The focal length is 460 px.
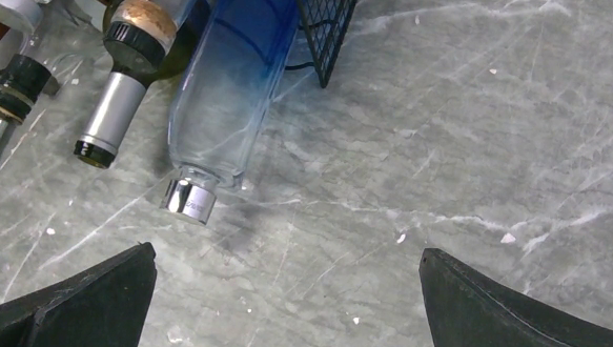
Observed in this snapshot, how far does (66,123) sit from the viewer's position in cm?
41.5

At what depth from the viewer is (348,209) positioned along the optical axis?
0.348 metres

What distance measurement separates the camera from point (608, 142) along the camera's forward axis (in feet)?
1.099

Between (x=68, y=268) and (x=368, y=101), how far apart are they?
0.281 metres

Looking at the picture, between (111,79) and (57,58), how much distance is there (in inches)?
5.63

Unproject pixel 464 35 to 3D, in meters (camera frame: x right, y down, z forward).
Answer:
(0.129, -0.113, 0.381)

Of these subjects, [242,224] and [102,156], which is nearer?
[102,156]

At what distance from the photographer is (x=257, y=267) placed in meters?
0.344

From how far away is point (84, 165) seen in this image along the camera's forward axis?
39.7 centimetres

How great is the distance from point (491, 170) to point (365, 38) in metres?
0.152

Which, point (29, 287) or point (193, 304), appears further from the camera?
point (29, 287)

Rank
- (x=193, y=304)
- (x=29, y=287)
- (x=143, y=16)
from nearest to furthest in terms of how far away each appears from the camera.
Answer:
1. (x=143, y=16)
2. (x=193, y=304)
3. (x=29, y=287)

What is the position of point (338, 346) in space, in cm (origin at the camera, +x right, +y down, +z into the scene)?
(2.2, 12.3, 31.7)

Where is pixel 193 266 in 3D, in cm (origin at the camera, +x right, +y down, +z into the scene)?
(-8.8, 7.3, 35.2)

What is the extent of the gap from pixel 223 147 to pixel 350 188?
0.108 meters

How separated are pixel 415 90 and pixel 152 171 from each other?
0.746 feet

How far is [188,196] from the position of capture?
0.300 m

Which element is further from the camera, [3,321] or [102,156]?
[102,156]

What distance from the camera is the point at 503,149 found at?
34.5 centimetres

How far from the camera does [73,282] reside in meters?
0.107

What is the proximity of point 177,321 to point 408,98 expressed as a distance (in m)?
0.251

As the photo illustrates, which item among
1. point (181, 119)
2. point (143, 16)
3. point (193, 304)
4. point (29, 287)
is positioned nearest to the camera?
point (143, 16)

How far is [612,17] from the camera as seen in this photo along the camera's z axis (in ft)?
1.201
